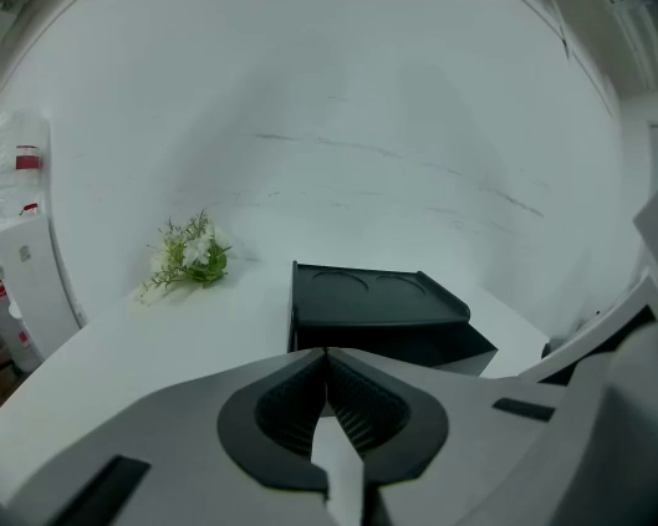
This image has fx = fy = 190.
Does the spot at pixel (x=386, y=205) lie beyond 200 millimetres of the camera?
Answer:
Yes
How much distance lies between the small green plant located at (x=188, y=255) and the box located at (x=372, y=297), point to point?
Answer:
approx 298 millimetres
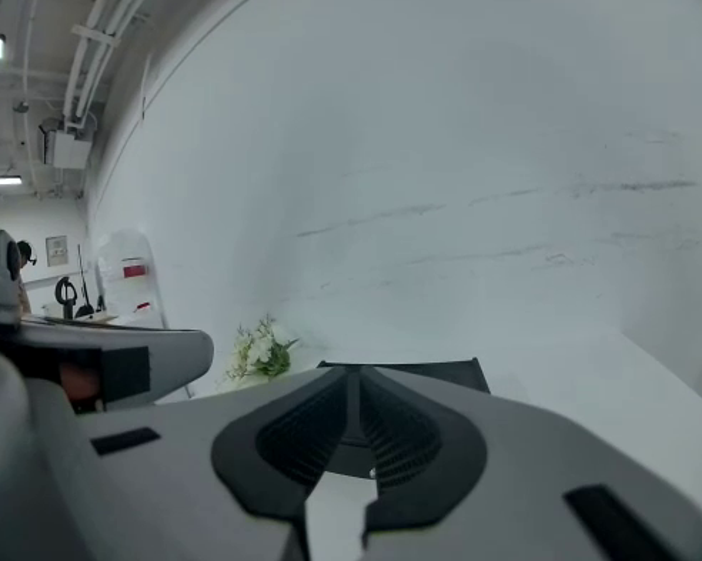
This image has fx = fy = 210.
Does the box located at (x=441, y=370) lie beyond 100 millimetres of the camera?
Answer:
Yes
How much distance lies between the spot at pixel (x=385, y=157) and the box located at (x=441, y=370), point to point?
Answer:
approx 385 millimetres
